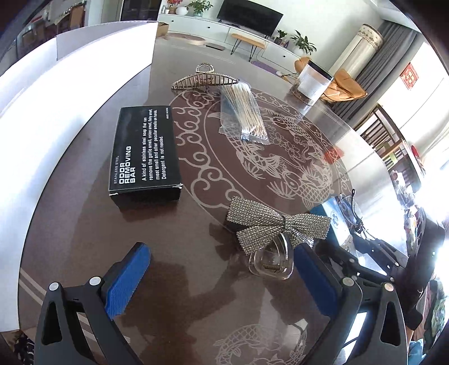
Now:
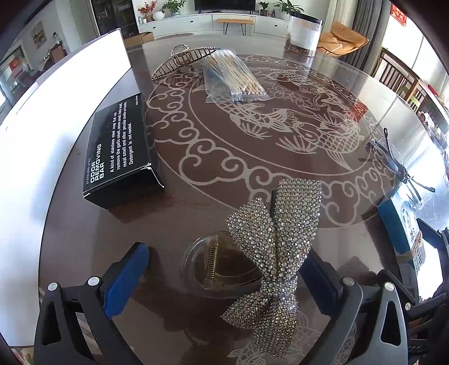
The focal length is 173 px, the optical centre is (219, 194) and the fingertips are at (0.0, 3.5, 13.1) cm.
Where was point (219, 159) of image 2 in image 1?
[223, 188]
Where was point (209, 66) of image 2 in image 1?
[226, 96]
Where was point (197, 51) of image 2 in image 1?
[221, 77]
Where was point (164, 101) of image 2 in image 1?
[182, 117]
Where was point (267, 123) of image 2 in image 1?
[263, 166]
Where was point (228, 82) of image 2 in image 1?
[240, 119]
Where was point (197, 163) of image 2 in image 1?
[207, 188]
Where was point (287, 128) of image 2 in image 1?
[277, 174]
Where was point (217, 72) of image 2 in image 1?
[233, 105]
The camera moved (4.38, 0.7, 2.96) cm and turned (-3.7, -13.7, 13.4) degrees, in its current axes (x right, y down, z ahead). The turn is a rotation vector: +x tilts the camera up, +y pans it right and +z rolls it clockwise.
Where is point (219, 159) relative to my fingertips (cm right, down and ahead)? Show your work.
Match in image 1: (223, 188)
Lens distortion: small
Without the rotation = (223, 188) rotated by (3.7, 13.7, -13.4) degrees = (262, 171)
Shift in x = 262 - 219 = 43 px
Pixels from centre = 262 - 219 = 43 px
Depth = (focal length × move right - pixels from centre × move ahead) / shift = (173 × 4.38 - 43 × 2.96) / 43 = (757.74 - 127.28) / 43 = 630.46 / 43 = 14.7 cm
Right of the camera = (x - centre x) × depth / focal length = (219 - 219) × 14.7 / 173 = 0.0 cm
Down from the camera = (y - centre y) × depth / focal length = (159 - 194) × 14.7 / 173 = -3.0 cm
Offset = (right, down, depth) - fingertips = (0.0, -3.0, 14.7) - (0.0, 3.5, 13.1) = (0.0, -6.5, 1.6) cm
If I closed now, would that point be between the fingertips? no
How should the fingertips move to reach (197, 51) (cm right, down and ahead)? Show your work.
Match in image 1: (221, 77)
Lens distortion: large, but it mostly cancels out here
Without the rotation = (221, 77) rotated by (3.7, 13.7, -13.4) degrees = (233, 56)
Shift in x = 233 - 197 = 36 px
Pixels from centre = 233 - 219 = 14 px
Depth = (focal length × move right - pixels from centre × move ahead) / shift = (173 × 4.38 - 14 × 2.96) / 36 = (757.74 - 41.44) / 36 = 716.3 / 36 = 19.9 cm
Right of the camera ≈ -3.6 cm
Down from the camera ≈ -22.4 cm
Offset = (right, down, depth) - fingertips = (-3.6, -22.4, 19.9) - (0.0, 3.5, 13.1) = (-3.6, -25.9, 6.8) cm
If I closed now, would that point be between the fingertips? no
